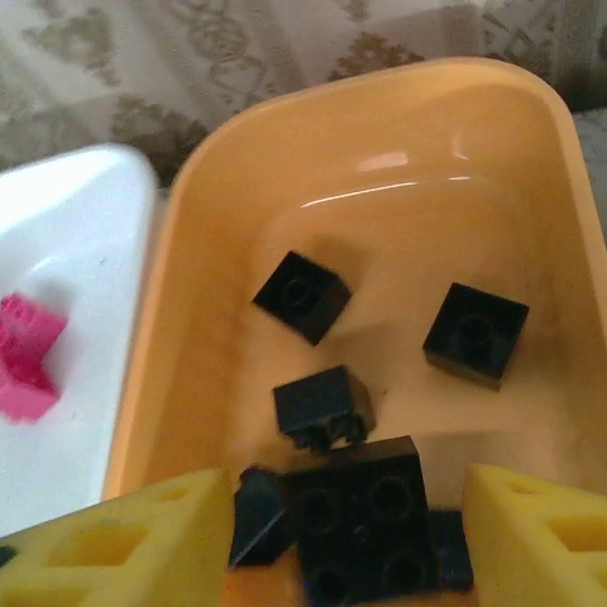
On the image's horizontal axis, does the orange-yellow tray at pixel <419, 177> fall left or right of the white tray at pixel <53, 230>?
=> right
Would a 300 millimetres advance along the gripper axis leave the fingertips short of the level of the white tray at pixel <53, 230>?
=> nope
